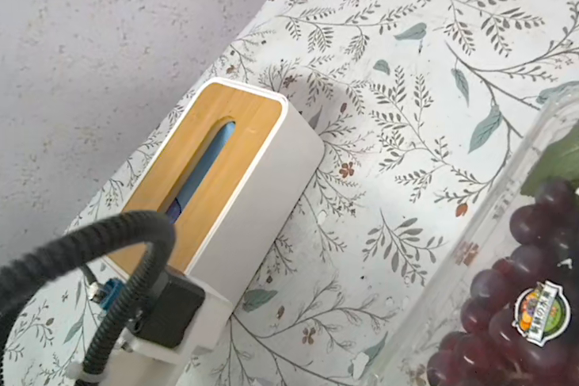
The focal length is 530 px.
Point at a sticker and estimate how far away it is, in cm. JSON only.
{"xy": [539, 320], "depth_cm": 21.8}
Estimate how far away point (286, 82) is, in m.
0.535
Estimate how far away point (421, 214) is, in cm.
38.2
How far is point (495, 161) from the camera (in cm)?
37.3
